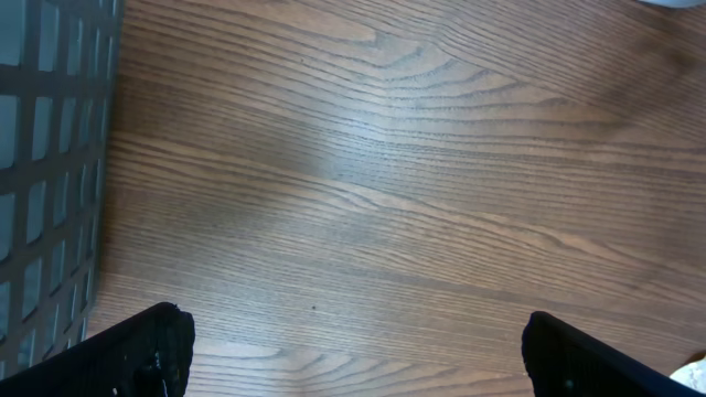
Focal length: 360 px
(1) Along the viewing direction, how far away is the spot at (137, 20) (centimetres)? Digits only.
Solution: 24.6
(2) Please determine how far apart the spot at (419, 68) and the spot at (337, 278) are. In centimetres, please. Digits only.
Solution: 19.1
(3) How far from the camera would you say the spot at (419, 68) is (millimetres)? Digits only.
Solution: 290
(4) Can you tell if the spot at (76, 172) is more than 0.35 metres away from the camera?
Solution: No
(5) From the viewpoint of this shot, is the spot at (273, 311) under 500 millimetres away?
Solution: Yes
